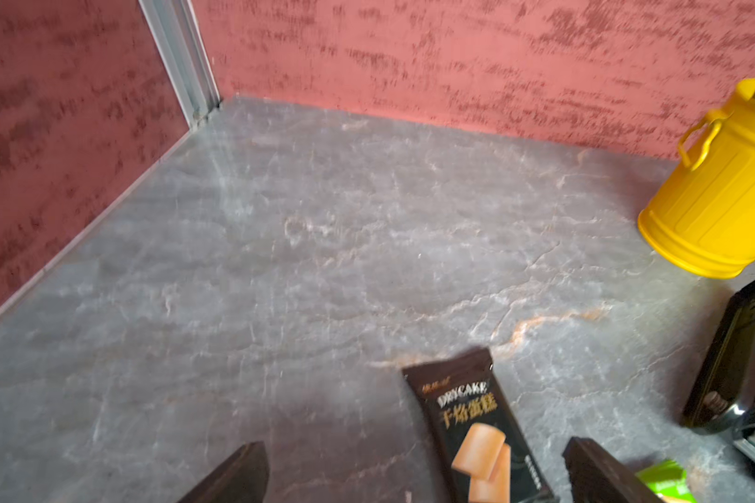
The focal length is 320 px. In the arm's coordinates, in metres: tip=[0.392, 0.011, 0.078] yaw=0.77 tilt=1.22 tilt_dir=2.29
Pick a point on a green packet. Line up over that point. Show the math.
Green packet: pixel (665, 476)
Going straight down, the gripper lands at: (400, 501)
Gap right in the picture ≈ 0.128 m
Gap up in the picture ≈ 0.008 m
Picture right, in the arm's axes = (cos(yaw), sin(yaw)) = (cos(0.77), sin(0.77)) = (0.718, 0.696)
Picture up, in the arm's axes = (-sin(yaw), cos(yaw)) = (-0.696, 0.718)
Move = gap right × picture right + gap up × picture up = 0.128 × (0.718, 0.696) + 0.008 × (-0.696, 0.718) = (0.086, 0.095) m
Goal = tip + move = (0.392, 0.011) + (0.086, 0.095) = (0.478, 0.106) m
Length of the move = √(0.086² + 0.095²) = 0.128 m
Lined up before the move (within 0.02 m)? 0.128 ≥ 0.02, so no
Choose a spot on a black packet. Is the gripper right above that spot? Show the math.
Black packet: pixel (456, 387)
Going straight down, the gripper lands at: (400, 501)
Gap right in the picture ≈ 0.028 m
Gap up in the picture ≈ 0.046 m
Picture right, in the arm's axes = (cos(yaw), sin(yaw)) = (cos(0.77), sin(0.77)) = (0.718, 0.696)
Picture up, in the arm's axes = (-sin(yaw), cos(yaw)) = (-0.696, 0.718)
Move = gap right × picture right + gap up × picture up = 0.028 × (0.718, 0.696) + 0.046 × (-0.696, 0.718) = (-0.012, 0.053) m
Goal = tip + move = (0.392, 0.011) + (-0.012, 0.053) = (0.380, 0.064) m
Length of the move = √((-0.012)² + 0.053²) = 0.054 m
Lined up (within 0.02 m)? 0.054 ≥ 0.02, so no
